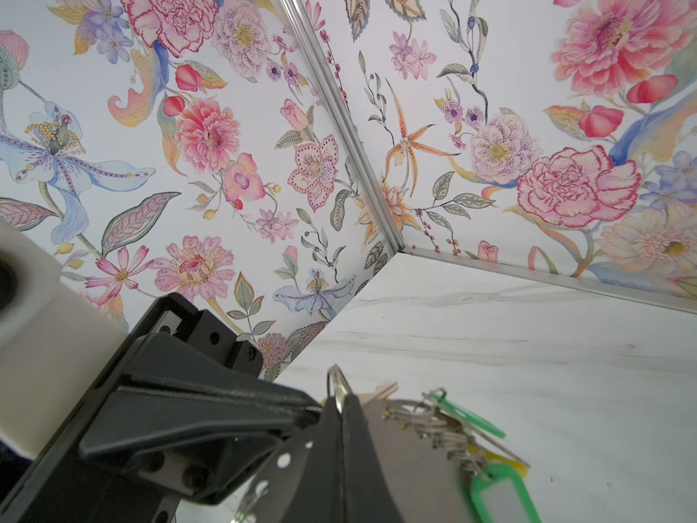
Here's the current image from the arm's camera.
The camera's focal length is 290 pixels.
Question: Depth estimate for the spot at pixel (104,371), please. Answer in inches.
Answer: The spot at pixel (104,371) sits about 5.1 inches away.

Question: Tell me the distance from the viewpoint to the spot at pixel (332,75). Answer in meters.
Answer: About 0.668 meters.

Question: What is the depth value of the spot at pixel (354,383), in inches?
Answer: Approximately 22.3 inches.

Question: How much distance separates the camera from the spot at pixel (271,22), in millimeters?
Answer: Roughly 599 millimeters.

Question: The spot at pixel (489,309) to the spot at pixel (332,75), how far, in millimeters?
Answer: Best guess: 587 millimeters.

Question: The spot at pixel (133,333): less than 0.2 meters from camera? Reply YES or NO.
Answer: YES

